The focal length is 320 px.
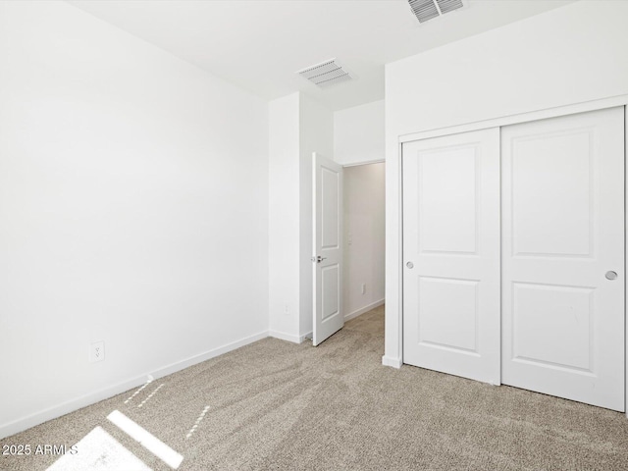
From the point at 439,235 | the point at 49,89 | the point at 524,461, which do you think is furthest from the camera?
the point at 439,235

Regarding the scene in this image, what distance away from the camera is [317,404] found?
7.23 ft

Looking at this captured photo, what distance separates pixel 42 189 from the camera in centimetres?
204

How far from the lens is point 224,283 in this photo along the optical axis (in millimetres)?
3229

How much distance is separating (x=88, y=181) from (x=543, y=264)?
3.29 meters

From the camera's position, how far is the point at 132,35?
2502mm

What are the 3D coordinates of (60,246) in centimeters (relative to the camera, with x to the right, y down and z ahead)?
(-166, 7, 211)

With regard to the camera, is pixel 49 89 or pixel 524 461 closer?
pixel 524 461

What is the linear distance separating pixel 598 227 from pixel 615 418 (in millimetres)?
1205

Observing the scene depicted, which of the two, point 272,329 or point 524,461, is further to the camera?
point 272,329

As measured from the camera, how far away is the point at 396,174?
288cm

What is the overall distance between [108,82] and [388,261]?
2638 mm

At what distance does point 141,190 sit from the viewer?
256 centimetres

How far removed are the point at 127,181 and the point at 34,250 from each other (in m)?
0.76

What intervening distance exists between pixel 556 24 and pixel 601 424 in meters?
2.62

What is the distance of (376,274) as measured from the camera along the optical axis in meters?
5.21

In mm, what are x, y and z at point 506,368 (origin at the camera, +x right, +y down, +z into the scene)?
(1482, 1022, 2479)

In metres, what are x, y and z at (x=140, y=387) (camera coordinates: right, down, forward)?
(-1.34, 1.17, 2.49)

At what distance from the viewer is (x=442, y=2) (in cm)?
216

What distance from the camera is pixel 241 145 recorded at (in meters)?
3.44

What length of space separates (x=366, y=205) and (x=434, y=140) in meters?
2.28

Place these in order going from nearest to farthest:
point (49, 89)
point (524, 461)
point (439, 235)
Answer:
point (524, 461), point (49, 89), point (439, 235)

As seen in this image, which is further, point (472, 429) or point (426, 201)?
point (426, 201)
